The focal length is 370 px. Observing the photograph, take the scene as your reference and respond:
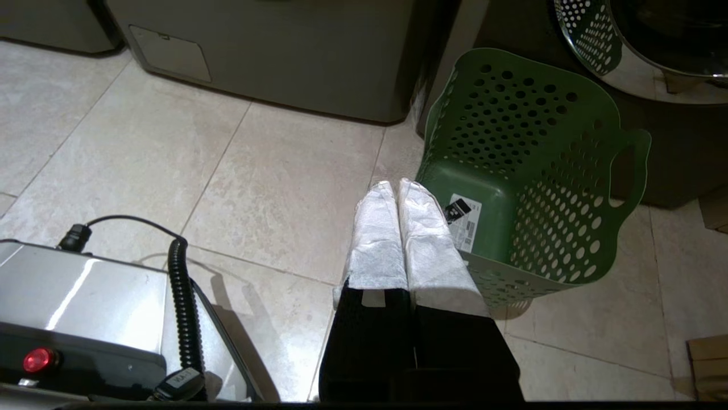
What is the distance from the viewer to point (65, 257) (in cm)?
43.4

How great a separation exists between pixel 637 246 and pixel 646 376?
27.5cm

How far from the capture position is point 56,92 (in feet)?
2.77

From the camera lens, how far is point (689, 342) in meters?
0.72

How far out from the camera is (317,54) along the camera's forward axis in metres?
0.72

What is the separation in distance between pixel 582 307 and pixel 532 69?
1.565 feet

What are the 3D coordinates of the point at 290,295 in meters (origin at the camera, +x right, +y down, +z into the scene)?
(-0.140, 0.166, 0.688)

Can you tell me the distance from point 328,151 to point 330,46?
22.8 centimetres

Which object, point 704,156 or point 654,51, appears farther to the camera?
point 704,156

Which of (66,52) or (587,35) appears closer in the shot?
(587,35)

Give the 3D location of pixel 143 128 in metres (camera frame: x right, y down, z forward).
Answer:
(-0.495, -0.172, 0.822)

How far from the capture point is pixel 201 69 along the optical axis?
82.1cm

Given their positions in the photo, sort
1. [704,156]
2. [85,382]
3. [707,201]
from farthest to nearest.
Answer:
[707,201] > [704,156] > [85,382]

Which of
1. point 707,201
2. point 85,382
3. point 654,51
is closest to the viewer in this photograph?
point 85,382

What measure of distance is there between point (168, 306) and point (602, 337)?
757 millimetres

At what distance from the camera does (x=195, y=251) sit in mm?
707

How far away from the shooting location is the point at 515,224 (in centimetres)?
77.1

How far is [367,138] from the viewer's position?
87.3 cm

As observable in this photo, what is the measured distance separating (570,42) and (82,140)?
0.96 meters

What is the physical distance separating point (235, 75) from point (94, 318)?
579 mm

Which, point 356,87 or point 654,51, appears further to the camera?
point 356,87

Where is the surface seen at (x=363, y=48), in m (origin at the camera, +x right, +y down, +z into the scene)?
(-0.004, -0.297, 0.698)

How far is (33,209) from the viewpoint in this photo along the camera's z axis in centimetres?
71.4
